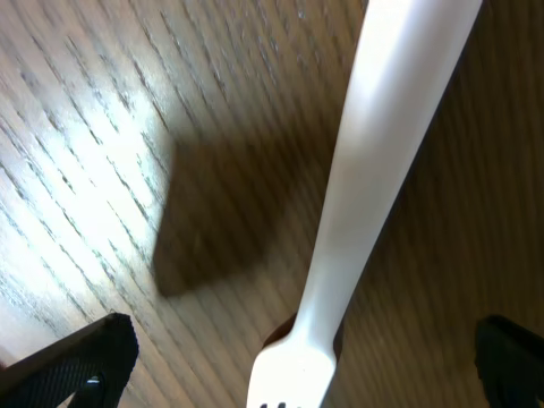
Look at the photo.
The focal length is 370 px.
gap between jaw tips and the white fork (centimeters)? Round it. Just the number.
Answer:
8
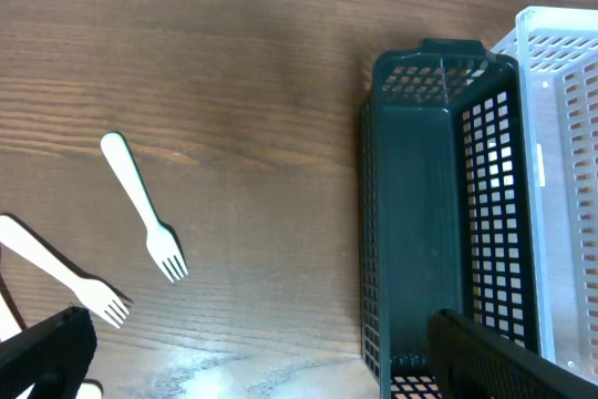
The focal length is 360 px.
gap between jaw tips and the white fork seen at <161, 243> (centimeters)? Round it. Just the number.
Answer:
27
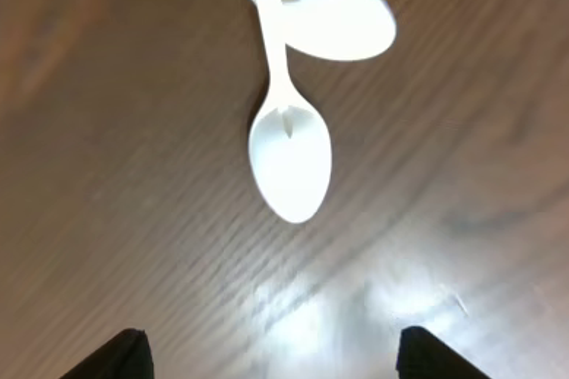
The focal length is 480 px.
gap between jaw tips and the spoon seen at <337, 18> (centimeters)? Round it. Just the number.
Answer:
16
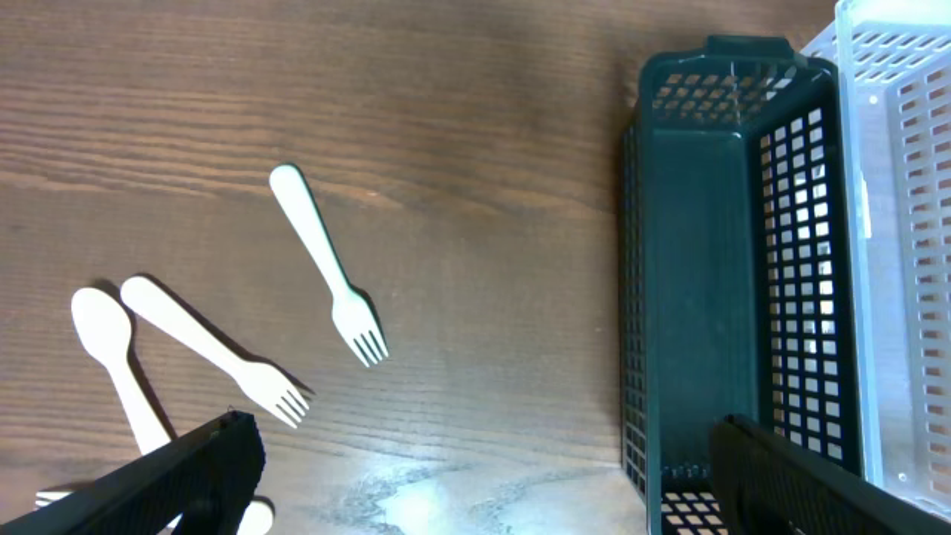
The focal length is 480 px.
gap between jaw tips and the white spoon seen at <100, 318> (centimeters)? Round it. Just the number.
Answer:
36
